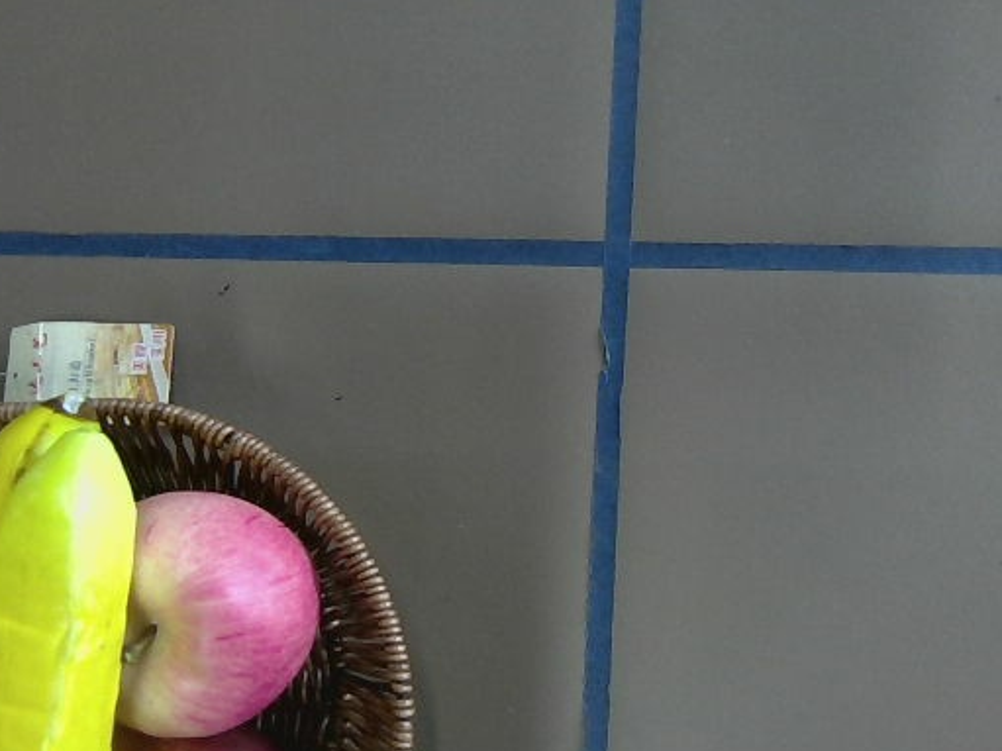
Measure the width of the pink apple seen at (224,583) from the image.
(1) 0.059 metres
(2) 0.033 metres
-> (1) 0.059 metres
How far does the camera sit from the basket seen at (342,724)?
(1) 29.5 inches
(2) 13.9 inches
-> (2) 13.9 inches
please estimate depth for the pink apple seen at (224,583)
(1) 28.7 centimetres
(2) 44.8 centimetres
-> (1) 28.7 centimetres
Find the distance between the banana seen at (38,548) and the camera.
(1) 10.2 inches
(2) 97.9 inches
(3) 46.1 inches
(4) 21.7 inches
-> (1) 10.2 inches
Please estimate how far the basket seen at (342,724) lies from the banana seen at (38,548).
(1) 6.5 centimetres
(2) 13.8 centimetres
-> (2) 13.8 centimetres
